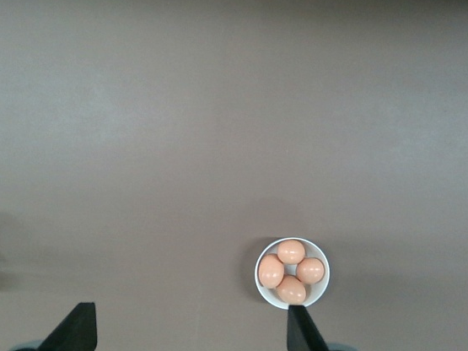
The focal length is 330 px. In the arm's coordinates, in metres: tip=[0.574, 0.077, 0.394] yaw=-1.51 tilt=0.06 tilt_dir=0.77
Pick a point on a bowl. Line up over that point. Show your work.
Bowl: at (314, 290)
Spot straight below the gripper: (216, 210)
Error right in the picture ≈ 0.158 m
Error up in the picture ≈ -0.128 m
Picture right, in the arm's axes = (cos(yaw), sin(yaw)) = (cos(-1.51), sin(-1.51)) = (0.061, -0.998)
Picture up, in the arm's axes = (-sin(yaw), cos(yaw)) = (0.998, 0.061)
Move = error right * picture right + error up * picture up = 0.158 * (0.061, -0.998) + (-0.128) * (0.998, 0.061) = (-0.118, -0.165) m
Goal = tip + move = (0.574, 0.077) + (-0.118, -0.165) = (0.456, -0.088) m
Length of the move = sqrt((-0.118)^2 + (-0.165)^2) = 0.203 m
Lined up to begin with (within 0.02 m)? 0.203 >= 0.02, so no
